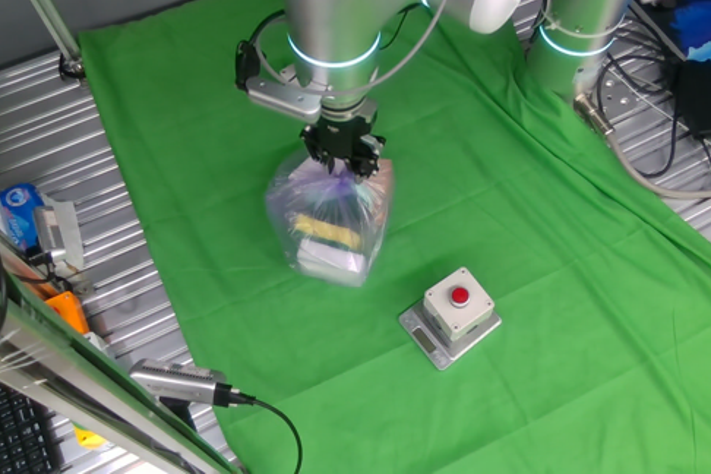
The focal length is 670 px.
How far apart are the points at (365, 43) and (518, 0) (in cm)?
16.8
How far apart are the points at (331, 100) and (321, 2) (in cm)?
15.7
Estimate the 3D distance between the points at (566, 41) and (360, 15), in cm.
50.7
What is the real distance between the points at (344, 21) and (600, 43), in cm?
55.8
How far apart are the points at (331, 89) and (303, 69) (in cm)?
3.8
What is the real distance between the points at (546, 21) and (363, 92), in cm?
43.3
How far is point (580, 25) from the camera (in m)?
1.029
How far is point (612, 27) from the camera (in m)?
1.047
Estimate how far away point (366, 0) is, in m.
0.652
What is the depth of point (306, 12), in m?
0.651
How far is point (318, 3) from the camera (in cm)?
63.6
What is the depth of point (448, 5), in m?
0.694
